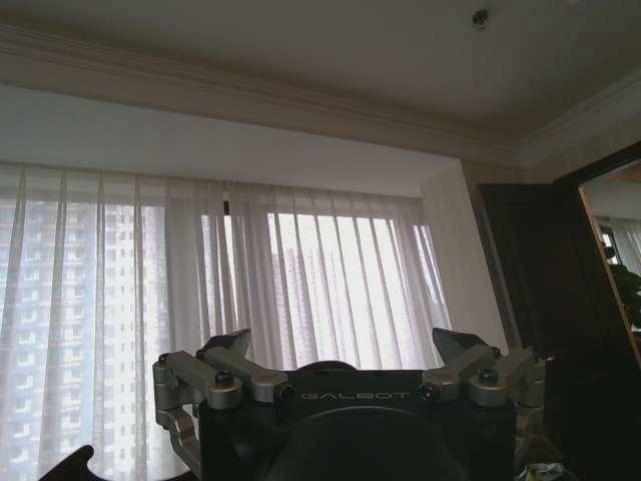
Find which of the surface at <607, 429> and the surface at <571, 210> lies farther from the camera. surface at <571, 210>
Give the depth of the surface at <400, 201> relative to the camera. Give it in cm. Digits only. 341
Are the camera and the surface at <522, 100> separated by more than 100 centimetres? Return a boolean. True
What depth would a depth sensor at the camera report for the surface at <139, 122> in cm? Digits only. 175
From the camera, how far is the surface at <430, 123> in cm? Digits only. 244
